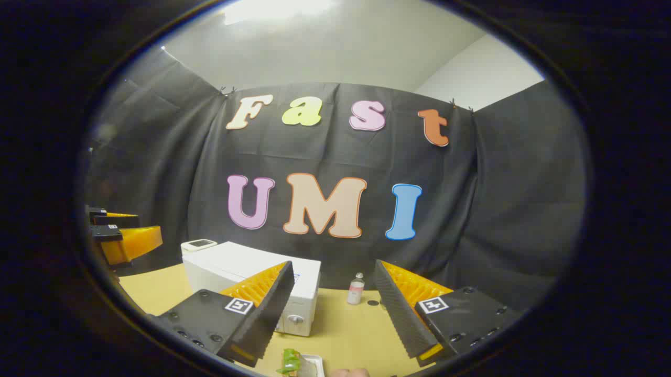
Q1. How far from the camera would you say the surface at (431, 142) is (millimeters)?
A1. 762 mm

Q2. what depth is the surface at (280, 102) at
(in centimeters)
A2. 84.7 cm

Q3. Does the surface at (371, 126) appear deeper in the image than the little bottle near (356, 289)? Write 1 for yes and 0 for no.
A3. 1

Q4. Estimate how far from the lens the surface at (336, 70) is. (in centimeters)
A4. 137.2 cm

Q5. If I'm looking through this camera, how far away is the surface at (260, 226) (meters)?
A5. 0.764 m

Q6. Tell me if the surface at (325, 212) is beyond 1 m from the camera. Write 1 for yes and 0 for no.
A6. 0

